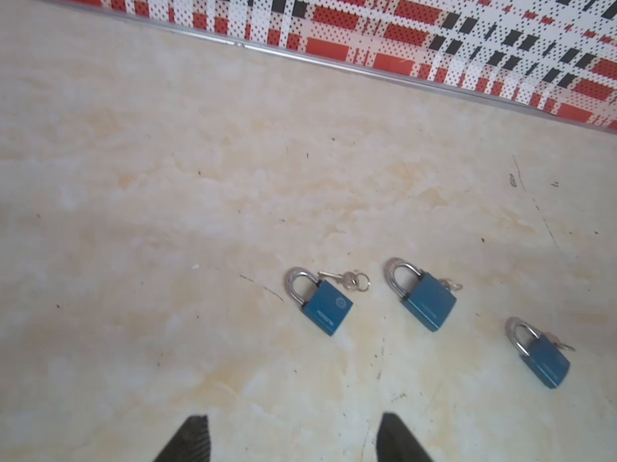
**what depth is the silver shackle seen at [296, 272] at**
Approximately 321 mm.

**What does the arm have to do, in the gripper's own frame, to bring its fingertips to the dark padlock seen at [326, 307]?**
It's 34 mm right, 95 mm down and 186 mm forward.

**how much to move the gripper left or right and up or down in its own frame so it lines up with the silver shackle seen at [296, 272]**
It's 8 mm right and 77 mm down.

